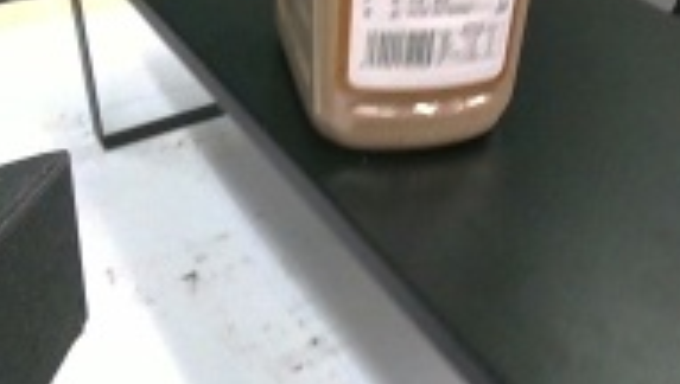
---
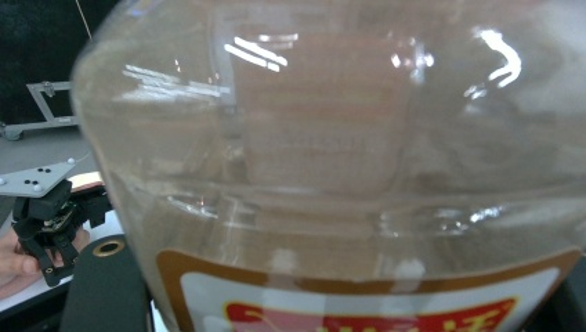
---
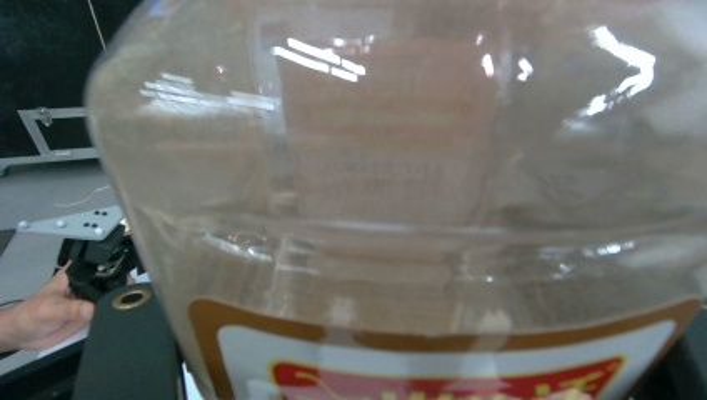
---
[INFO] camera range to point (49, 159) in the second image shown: 156.3 cm
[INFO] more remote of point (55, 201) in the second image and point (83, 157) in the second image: point (83, 157) in the second image
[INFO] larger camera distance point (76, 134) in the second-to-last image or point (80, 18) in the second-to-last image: point (76, 134) in the second-to-last image
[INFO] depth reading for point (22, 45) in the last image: 137.9 cm
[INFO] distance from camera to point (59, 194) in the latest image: 160.5 cm
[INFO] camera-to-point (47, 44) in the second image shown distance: 141.7 cm
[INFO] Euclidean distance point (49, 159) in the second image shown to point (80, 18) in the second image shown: 73.8 cm
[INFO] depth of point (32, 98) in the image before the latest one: 155.4 cm
